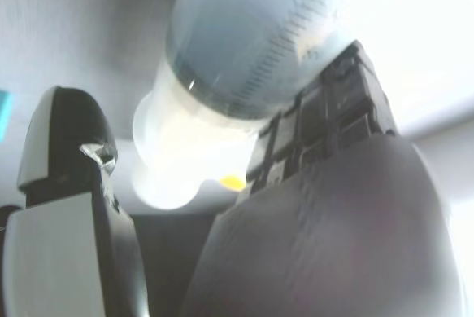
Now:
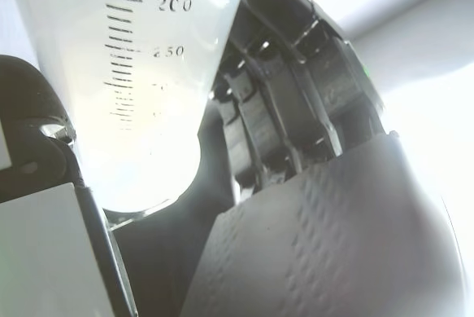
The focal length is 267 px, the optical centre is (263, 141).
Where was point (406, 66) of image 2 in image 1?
out of view
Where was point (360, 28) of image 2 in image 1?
[422, 136]
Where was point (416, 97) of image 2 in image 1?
out of view
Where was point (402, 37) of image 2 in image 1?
[471, 150]
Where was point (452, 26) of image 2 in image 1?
out of view
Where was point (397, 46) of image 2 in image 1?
[465, 158]
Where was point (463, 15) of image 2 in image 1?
out of view
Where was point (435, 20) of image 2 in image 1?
out of view
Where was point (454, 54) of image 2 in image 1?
out of view
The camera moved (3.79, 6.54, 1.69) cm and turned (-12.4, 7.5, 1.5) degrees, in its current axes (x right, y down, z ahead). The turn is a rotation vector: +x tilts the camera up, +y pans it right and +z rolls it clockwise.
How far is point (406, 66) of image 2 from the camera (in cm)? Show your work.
Match in image 1: out of view, so can't triangulate
Depth ~ 35.4 cm
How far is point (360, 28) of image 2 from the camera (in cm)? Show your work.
Match in image 1: (422, 136)
Lens distortion: small
Corrected for the turn = (422, 136) rotated by (12.4, -7.5, -1.5) degrees = (381, 76)
Shift in y = 76 - 28 = 48 px
Pixels from centre = 76 - 141 = -65 px
Depth = (focal length * move down - pixels from centre * move ahead) / shift = (267 * 6.54 - (-65) * 1.69) / 48 = (1746.18 - (-109.85)) / 48 = 1856.03 / 48 = 38.7 cm
